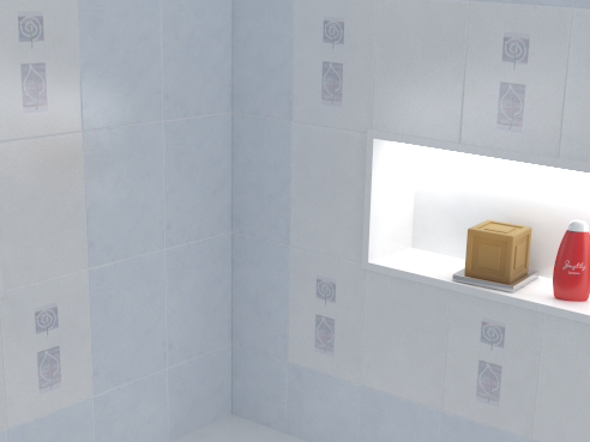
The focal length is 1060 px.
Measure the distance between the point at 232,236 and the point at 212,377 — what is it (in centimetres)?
41

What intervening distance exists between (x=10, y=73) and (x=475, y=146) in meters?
1.03

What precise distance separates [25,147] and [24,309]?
371mm

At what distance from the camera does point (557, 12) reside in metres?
2.26

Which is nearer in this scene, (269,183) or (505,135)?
(505,135)

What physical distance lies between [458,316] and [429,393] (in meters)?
0.23

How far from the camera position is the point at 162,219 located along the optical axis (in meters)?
2.78

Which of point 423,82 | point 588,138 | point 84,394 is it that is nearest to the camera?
point 588,138

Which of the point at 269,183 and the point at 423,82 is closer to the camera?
the point at 423,82

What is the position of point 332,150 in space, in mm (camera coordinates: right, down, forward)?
(97, -178, 2713)

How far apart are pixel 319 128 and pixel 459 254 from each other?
0.49m

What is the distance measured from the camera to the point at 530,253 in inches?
103

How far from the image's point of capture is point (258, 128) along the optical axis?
9.39ft

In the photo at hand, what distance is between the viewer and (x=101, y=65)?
8.35 feet

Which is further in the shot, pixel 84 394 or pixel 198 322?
pixel 198 322

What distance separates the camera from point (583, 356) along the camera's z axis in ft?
7.70

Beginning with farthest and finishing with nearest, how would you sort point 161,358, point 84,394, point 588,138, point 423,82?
point 161,358
point 84,394
point 423,82
point 588,138

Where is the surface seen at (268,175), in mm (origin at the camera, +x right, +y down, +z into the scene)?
(-70, -120, 2870)

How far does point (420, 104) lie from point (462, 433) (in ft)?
2.68

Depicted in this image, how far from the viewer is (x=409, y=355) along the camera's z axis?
2.66 meters

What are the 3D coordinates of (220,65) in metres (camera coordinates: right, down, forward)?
(-0.19, -0.41, 2.85)

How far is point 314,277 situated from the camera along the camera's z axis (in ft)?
9.26

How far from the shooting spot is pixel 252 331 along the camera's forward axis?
3.01 m
